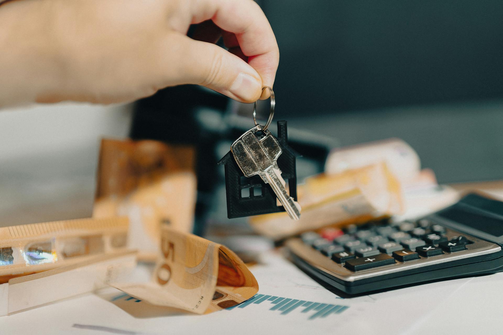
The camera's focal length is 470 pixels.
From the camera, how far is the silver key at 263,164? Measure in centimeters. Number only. 25
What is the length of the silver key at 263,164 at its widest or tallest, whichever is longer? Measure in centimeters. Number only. 5
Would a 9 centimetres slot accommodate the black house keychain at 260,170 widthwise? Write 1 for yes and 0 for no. 1
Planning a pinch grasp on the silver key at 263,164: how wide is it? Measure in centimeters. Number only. 2
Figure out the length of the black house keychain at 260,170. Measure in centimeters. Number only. 7
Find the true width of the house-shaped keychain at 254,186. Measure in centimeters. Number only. 4
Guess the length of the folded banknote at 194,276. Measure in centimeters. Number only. 8
